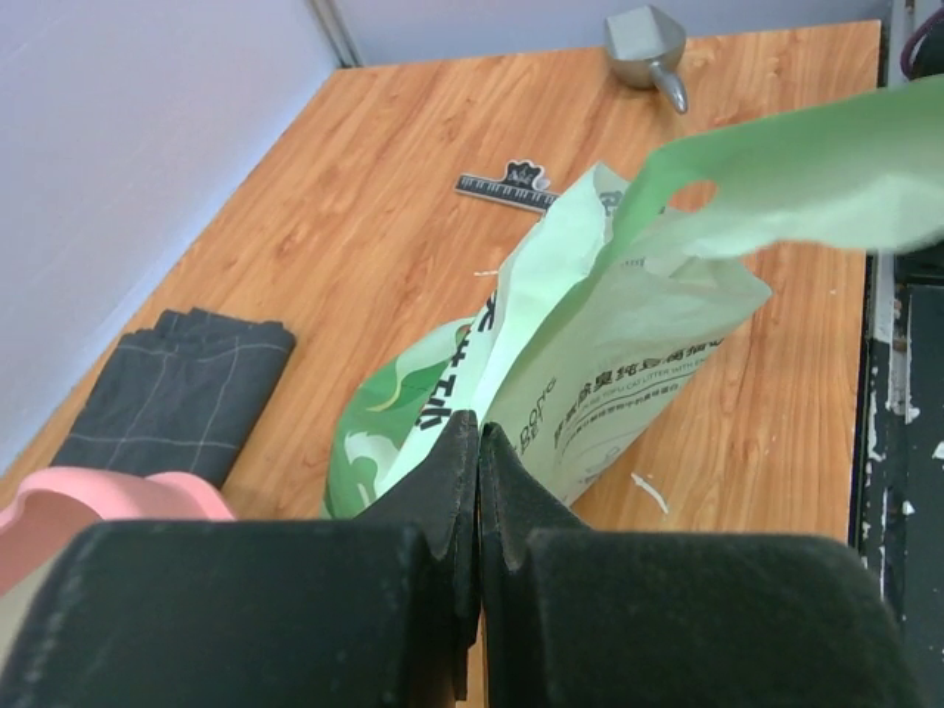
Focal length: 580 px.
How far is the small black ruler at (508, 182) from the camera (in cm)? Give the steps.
Real size ≈ 4.4 cm
Opposite edges: (504, 202), (514, 161)
Apparent size = √((514 − 504)² + (202 − 161)²) = 42 px
Depth = focal length × real size ÷ apparent size = 580 × 4.4 ÷ 42 = 60.8 cm
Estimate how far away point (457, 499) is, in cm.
9.1
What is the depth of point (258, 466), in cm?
47.3
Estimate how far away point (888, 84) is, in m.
0.519
